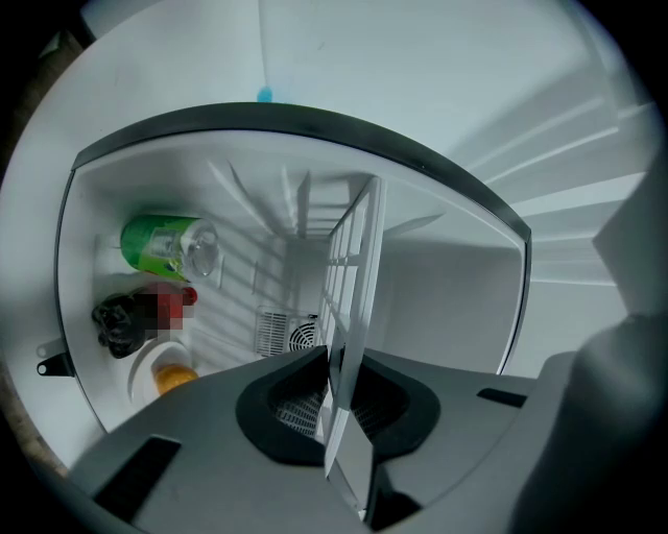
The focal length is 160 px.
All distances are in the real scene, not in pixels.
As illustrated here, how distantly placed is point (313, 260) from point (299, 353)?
18.8cm

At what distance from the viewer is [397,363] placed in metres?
0.072

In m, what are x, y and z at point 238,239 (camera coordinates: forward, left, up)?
(0.231, 0.153, 0.047)

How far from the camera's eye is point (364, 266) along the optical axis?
7.5 centimetres

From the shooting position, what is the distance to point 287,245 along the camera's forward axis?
25.4 cm

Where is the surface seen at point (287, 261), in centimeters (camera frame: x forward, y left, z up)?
(25.7, 7.6, 1.1)

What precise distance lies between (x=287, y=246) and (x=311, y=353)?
19.6 centimetres

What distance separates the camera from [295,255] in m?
0.258

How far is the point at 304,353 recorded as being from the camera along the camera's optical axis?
0.090 m

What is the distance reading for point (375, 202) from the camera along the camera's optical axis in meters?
0.074

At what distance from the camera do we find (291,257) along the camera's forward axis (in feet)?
0.844

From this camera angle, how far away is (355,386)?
79mm

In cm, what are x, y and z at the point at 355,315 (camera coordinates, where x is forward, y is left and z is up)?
(7.7, -1.1, -2.4)

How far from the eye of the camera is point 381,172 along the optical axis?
0.240ft
